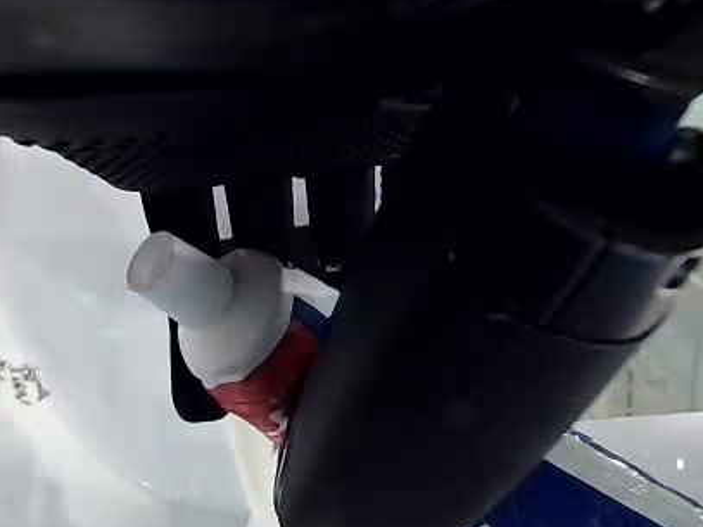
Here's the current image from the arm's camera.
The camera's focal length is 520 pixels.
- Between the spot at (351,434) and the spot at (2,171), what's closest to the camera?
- The spot at (351,434) is the nearer one.
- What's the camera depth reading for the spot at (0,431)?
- It's 37.2 centimetres away.
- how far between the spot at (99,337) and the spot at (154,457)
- Somewhere around 11.8 centimetres.
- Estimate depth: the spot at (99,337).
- Estimated at 39.9 centimetres.
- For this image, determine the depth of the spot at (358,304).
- That's 6.2 centimetres.
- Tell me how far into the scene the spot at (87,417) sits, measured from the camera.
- About 41.3 centimetres from the camera.
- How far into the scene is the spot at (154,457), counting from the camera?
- I'd estimate 42.9 centimetres.
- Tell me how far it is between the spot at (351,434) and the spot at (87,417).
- Looks like 42.7 centimetres.
